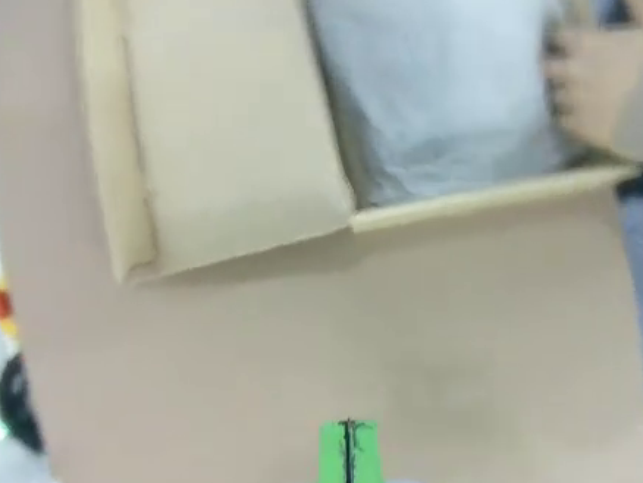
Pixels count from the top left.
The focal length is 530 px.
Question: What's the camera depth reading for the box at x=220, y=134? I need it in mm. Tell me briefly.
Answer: Approximately 396 mm.

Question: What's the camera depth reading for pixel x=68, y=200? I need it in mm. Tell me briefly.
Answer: Approximately 480 mm.

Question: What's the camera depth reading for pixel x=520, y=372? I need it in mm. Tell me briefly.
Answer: Approximately 441 mm.

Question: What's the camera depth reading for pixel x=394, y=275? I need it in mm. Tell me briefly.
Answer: Approximately 453 mm.

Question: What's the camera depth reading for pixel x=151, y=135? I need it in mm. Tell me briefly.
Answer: Approximately 463 mm.

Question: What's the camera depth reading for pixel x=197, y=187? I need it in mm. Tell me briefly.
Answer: Approximately 423 mm.

